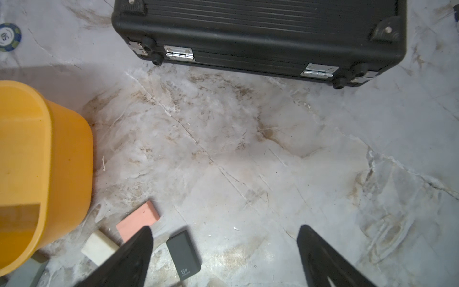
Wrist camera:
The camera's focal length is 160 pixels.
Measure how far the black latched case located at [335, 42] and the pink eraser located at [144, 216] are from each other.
0.268 m
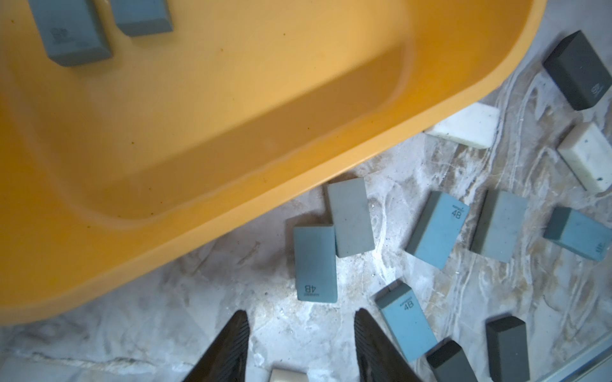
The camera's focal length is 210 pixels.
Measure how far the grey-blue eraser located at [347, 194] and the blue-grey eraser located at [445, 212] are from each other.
0.067 m
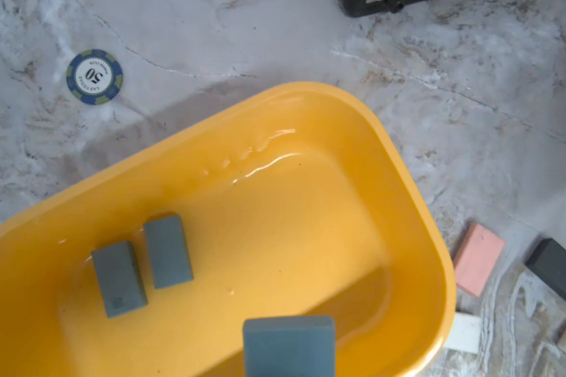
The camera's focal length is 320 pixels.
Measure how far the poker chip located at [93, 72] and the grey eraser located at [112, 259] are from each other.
0.132 m
